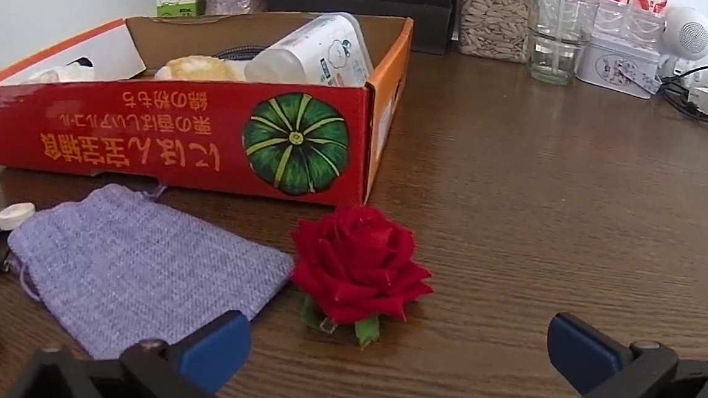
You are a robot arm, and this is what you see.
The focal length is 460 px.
Input: Width across the red rose, please. (in cm) Just the number.
Output: 5.2
Input: Please identify which of the purple knitted pouch and the red cardboard box is nearest the camera.
Output: purple knitted pouch
